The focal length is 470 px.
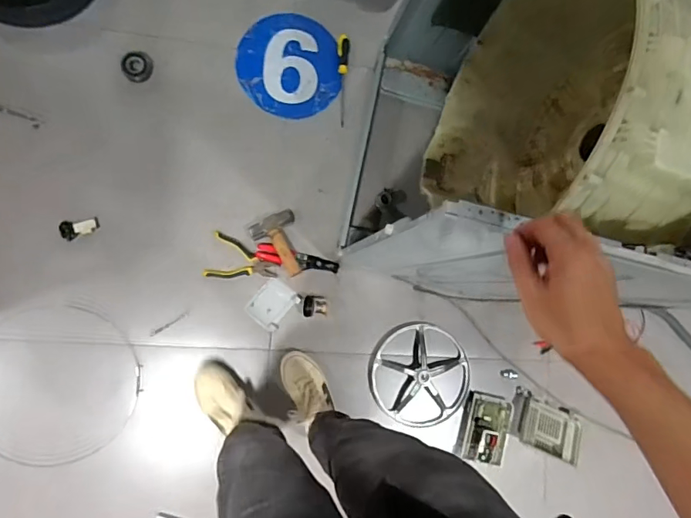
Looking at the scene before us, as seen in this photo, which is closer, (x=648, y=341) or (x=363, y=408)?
(x=363, y=408)

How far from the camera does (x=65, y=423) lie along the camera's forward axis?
1.15m

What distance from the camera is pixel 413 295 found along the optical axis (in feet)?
4.15

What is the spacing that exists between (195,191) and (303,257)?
0.33m

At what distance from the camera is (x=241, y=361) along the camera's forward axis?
3.975 feet

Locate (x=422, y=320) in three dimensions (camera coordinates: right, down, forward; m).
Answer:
(0.206, 0.165, 1.271)

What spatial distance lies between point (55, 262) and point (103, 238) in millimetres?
119

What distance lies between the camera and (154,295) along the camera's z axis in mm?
1178

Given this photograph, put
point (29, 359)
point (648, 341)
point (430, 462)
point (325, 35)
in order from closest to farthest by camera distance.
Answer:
point (430, 462) < point (29, 359) < point (325, 35) < point (648, 341)

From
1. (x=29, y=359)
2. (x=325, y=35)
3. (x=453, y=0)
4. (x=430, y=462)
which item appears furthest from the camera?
(x=325, y=35)

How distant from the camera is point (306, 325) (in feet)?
4.01

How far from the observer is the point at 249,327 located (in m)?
1.22

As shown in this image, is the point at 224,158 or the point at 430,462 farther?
the point at 224,158

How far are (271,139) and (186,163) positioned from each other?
9.02 inches

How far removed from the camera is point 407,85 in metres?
1.30

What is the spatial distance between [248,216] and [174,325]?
33.6 cm

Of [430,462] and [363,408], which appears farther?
[363,408]

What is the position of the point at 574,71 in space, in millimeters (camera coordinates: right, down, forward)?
(479, -393, 990)

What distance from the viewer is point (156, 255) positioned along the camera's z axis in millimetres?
1181

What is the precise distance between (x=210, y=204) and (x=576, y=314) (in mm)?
1031

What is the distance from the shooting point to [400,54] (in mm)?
1265

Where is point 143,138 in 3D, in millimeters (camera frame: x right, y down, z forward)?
(-513, -306, 1196)

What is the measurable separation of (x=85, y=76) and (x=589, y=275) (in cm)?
123.7
